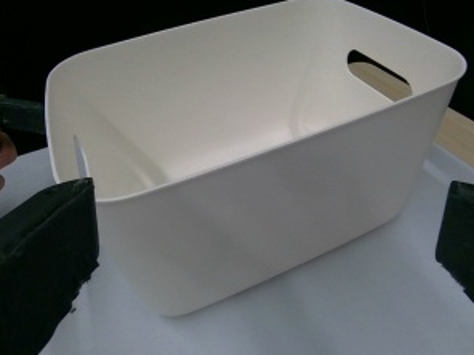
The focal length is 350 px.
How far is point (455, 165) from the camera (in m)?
0.346
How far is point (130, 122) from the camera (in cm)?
32.7
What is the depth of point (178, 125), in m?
0.355
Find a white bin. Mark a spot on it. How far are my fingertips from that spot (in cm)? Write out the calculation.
Where the fingertips would meet: pixel (258, 189), depth ≈ 11.2 cm
White bin: pixel (250, 95), depth ≈ 37.0 cm
Forward = object depth - fingertip depth = 37.0 - 11.2 = 25.8 cm
Right of the fingertips ≈ 1.2 cm
Down from the fingertips ≈ -8.2 cm
Straight-line distance = sqrt(forward^2 + right^2 + down^2) = sqrt(25.8^2 + 1.2^2 + (-8.2)^2) = 27.1 cm
